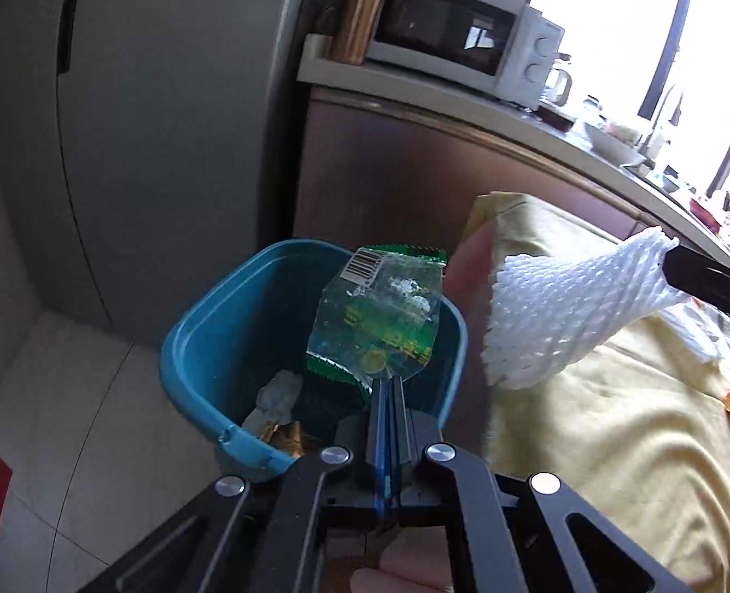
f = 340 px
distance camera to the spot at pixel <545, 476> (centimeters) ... 6.3
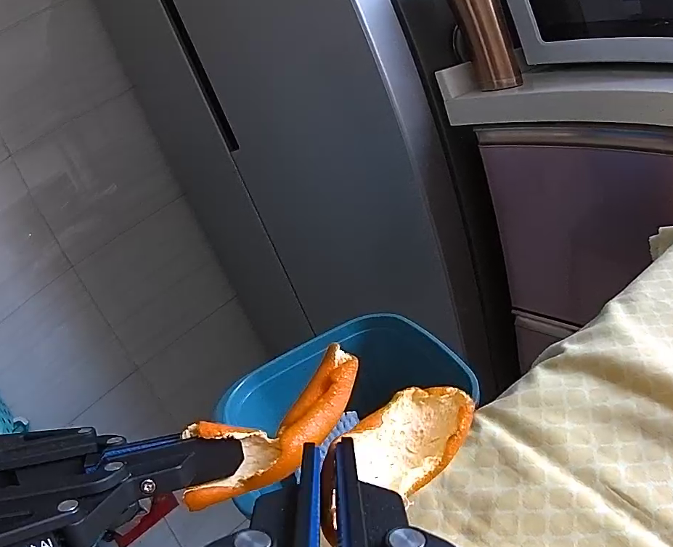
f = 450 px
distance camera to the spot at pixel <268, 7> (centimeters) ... 61.7
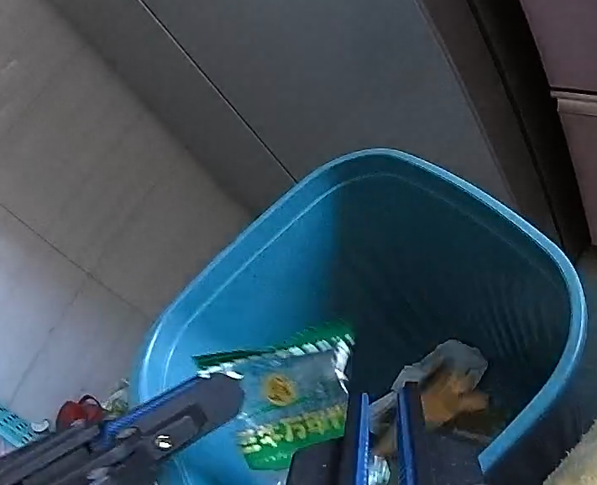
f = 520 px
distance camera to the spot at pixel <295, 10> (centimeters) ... 58.0
